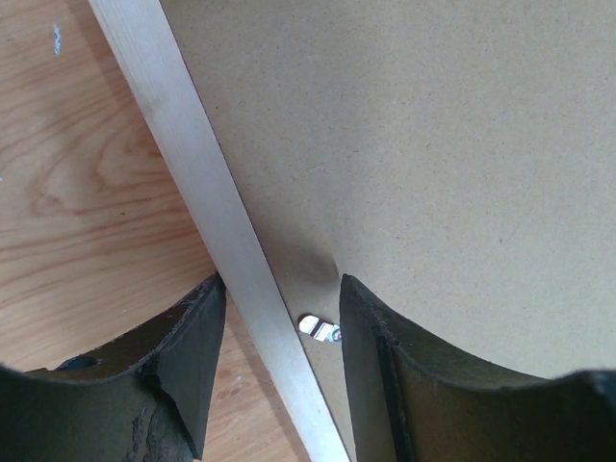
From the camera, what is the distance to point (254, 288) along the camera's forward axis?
0.492ft

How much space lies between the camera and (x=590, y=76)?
166mm

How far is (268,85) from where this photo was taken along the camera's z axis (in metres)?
0.13

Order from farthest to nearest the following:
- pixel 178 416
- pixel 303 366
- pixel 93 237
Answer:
pixel 303 366 → pixel 93 237 → pixel 178 416

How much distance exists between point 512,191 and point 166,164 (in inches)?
5.36

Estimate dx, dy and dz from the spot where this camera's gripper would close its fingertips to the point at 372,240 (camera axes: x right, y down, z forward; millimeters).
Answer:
(35, -15, 12)

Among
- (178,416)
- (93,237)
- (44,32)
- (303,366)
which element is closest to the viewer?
(178,416)

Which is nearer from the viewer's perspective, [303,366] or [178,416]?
[178,416]

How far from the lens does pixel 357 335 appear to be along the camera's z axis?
0.11 meters

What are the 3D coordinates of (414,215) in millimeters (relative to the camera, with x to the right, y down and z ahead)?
(41, -6, 163)

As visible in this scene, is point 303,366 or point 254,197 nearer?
point 254,197

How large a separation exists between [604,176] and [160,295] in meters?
0.19

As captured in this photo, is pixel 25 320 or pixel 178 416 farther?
pixel 25 320

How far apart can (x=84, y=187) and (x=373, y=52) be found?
0.10 m

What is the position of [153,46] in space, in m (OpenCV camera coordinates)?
(-0.042, -0.051, 0.112)

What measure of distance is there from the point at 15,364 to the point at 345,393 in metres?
0.13

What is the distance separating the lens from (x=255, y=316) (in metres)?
0.15

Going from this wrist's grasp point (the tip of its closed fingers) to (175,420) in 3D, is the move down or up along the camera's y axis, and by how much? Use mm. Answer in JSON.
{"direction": "down", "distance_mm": 18}

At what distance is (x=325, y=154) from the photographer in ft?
0.47

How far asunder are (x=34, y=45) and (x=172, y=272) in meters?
0.08

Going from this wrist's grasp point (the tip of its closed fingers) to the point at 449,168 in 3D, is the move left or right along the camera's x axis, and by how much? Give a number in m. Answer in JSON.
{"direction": "right", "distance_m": 0.064}

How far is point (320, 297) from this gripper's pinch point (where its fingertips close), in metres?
0.02

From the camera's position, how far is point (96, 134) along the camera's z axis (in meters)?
0.12

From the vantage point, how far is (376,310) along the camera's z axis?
109 millimetres

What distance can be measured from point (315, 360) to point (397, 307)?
4.1 centimetres

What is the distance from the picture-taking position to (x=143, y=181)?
128 millimetres

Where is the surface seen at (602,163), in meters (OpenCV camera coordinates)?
(0.126, -0.029, 0.184)
